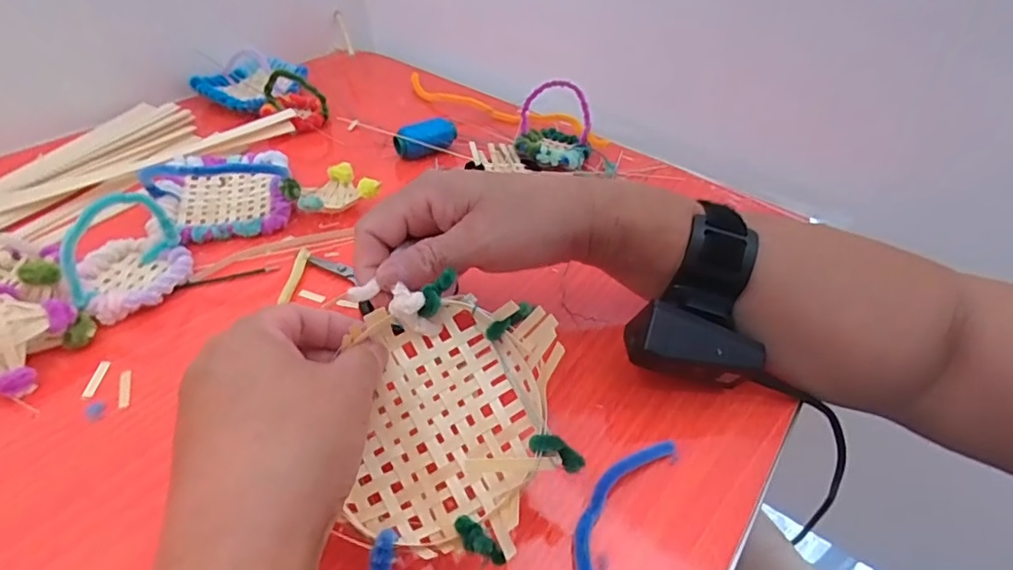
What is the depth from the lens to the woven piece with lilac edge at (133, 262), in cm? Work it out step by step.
Edge pixels: (63, 280), (179, 228)
Real span parallel to the image plane ~ 7.7 cm
Span in pixels = sqrt((179 - 63)**2 + (280 - 228)**2) = 127 px
Focal length ~ 560 px
Distance from the camera = focal length * real span / span in pixels = 560 * 7.7 / 127 = 34.0 cm
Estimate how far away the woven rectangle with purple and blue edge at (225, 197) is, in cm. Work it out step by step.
Edge pixels: (148, 193), (292, 176)
Real span parallel to the image plane ~ 10.5 cm
Span in pixels = sqrt((292 - 148)**2 + (193 - 176)**2) = 145 px
Distance from the camera = focal length * real span / span in pixels = 560 * 10.5 / 145 = 40.6 cm
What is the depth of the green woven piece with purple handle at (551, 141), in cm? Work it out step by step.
Edge pixels: (554, 79), (553, 170)
Real span parallel to the image plane ~ 8.0 cm
Span in pixels = sqrt((554 - 553)**2 + (170 - 79)**2) = 91 px
Distance from the camera = focal length * real span / span in pixels = 560 * 8.0 / 91 = 49.2 cm
